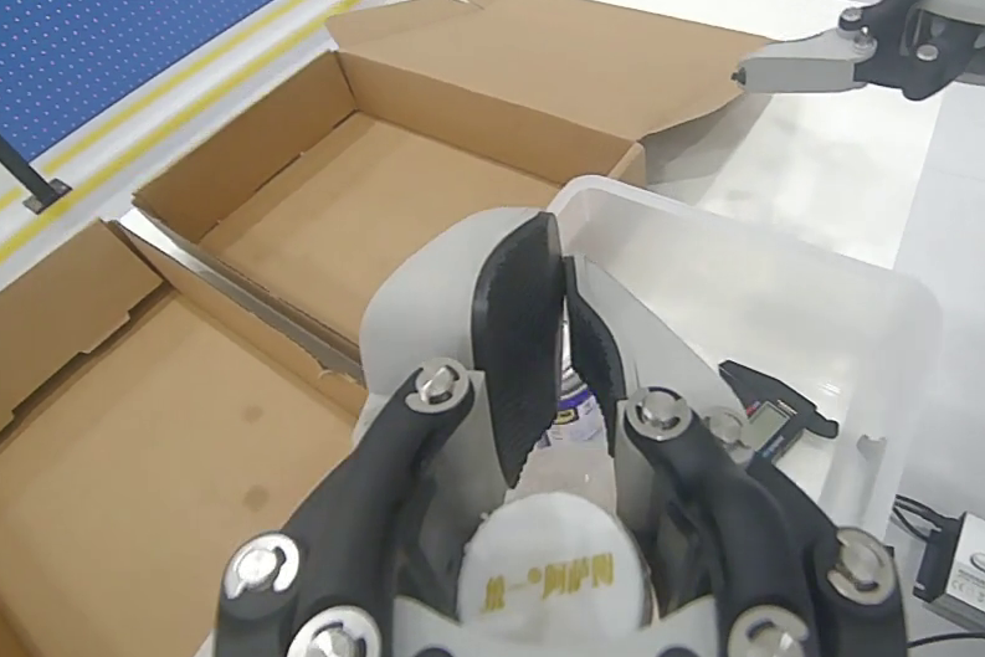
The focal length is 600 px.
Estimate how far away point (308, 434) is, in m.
0.364
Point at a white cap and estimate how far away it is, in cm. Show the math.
Pixel: (553, 570)
Opposite edges: (462, 567), (644, 567)
Size in the image = 644 - 462 = 182 px
Physical size: about 2.8 cm
Distance = focal length * physical size / size in the image = 600 * 2.8 / 182 = 9.2 cm
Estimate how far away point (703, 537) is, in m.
0.077
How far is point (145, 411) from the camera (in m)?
0.389
